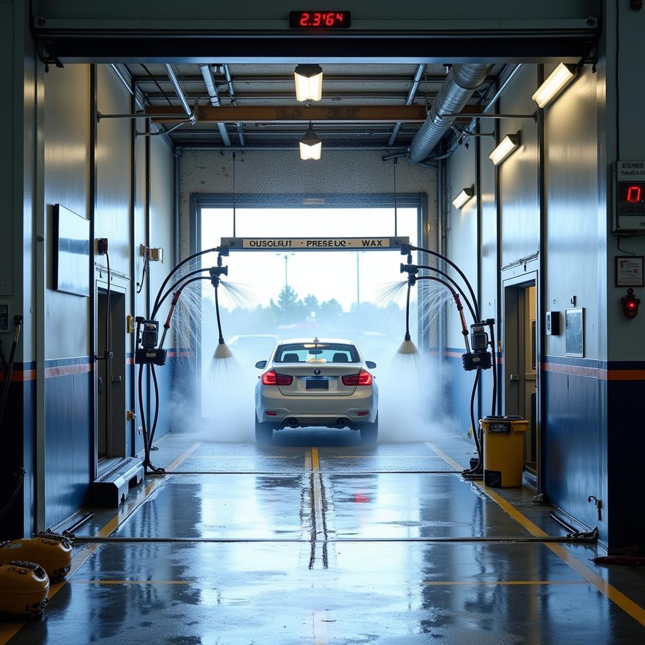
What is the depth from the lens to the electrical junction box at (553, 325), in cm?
827.3
